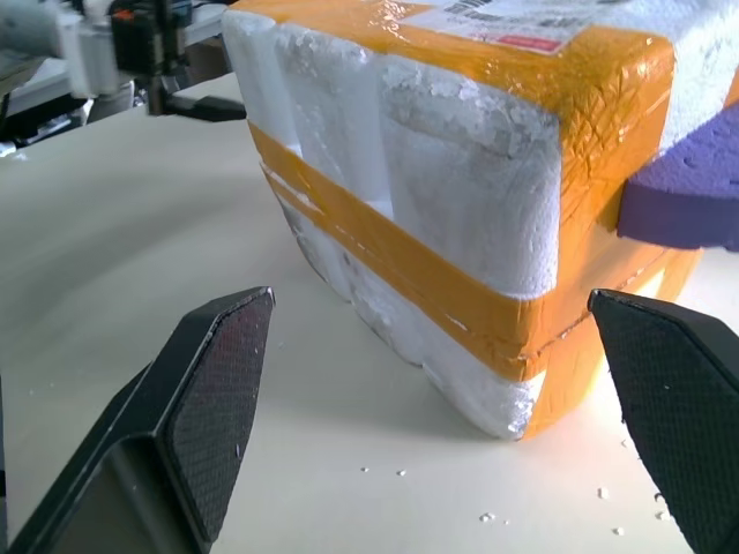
- What's the depth of the spot at (330, 225) in this frame? Use cm.
- Depth: 26.5 centimetres.
- Is the spot at (708, 473) or the spot at (504, 157) the nearer one?
- the spot at (708, 473)
- Please determine how far apart the spot at (322, 234) and the spot at (708, 473) are. Use cm.
- Approximately 24.3 centimetres.
- What is the range offset of the spot at (322, 234) behind the spot at (239, 305)? Use cm.
- It's 20.5 centimetres farther away.
- Looking at this photo, what's the depth of the spot at (297, 182)? Use cm.
- The camera is 27.4 centimetres from the spot at (297, 182).
